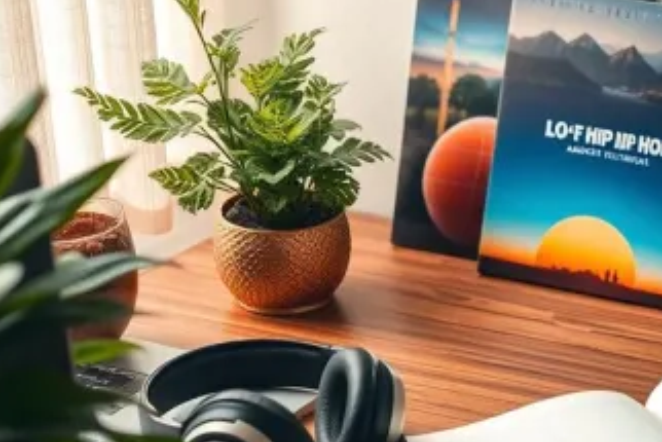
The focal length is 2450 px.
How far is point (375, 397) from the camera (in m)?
1.40
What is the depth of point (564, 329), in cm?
163.0
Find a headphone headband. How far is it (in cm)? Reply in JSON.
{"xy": [229, 375], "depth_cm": 151.4}
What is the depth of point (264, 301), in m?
1.63
